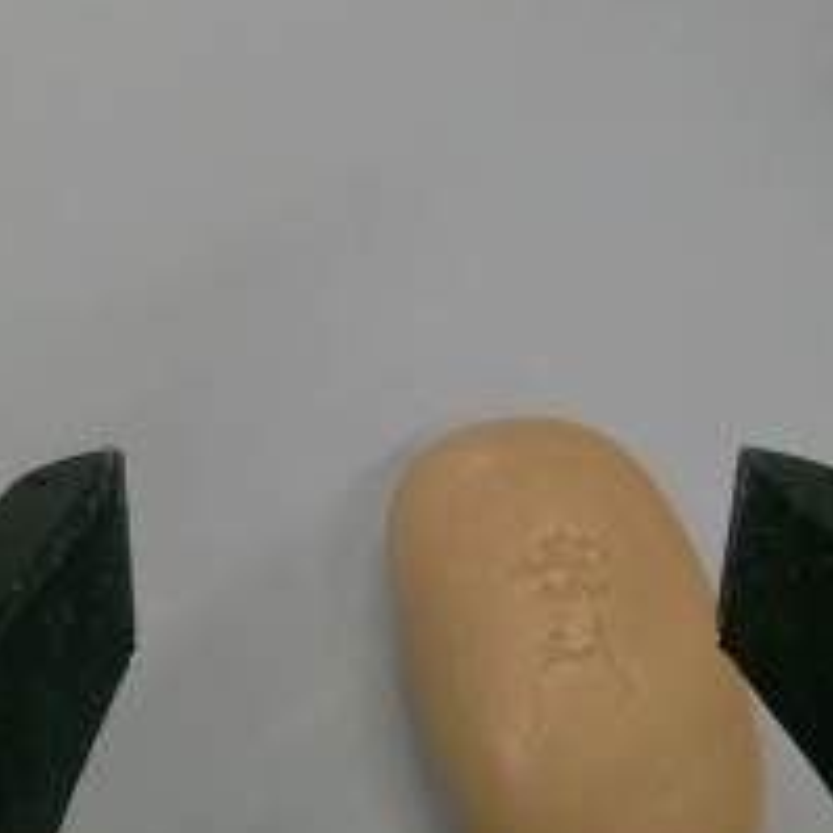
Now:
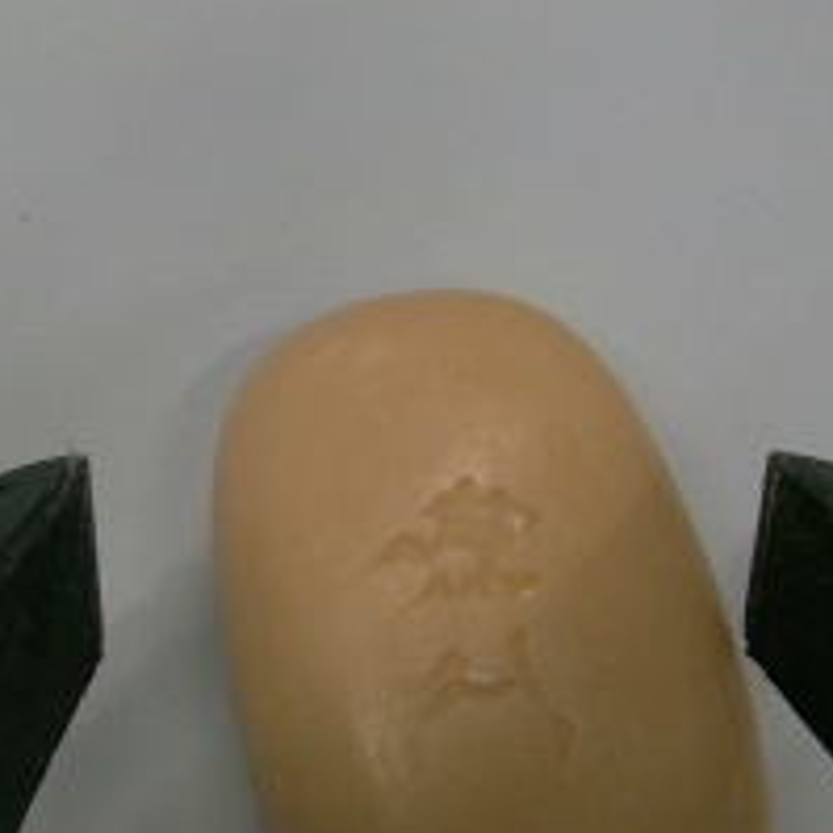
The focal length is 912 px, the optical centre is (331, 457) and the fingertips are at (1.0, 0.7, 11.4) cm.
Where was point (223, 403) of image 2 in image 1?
[391, 486]
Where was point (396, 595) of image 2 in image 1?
[520, 596]
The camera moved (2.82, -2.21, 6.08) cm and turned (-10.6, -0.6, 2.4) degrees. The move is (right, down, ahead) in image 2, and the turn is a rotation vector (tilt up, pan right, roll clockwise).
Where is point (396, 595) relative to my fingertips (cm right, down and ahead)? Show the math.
Match in image 1: (520, 596)
Lens distortion: small
Without the rotation = (520, 596) rotated by (10.6, 0.6, -2.4) degrees = (530, 418)
Parallax in y = 418 - 595 = -177 px
Pixels from centre = 418 - 457 = -39 px
Depth = (focal length * move down - pixels from centre * move ahead) / parallax = (912 * (-2.21) - (-39) * 6.08) / (-177) = (-2015.52 - (-237.12)) / (-177) = -1778.4 / (-177) = 10.0 cm
Right of the camera = (x - centre x) * depth / focal length = (396 - 331) * 10.0 / 912 = 0.7 cm
Down from the camera = (y - centre y) * depth / focal length = (595 - 457) * 10.0 / 912 = 1.5 cm
From the fingertips = (right, down, depth) - fingertips = (0.7, 1.5, 10.0) - (1.0, 0.7, 11.4) = (-0.3, 0.8, -1.4) cm
Would the fingertips close on that exact spot? yes
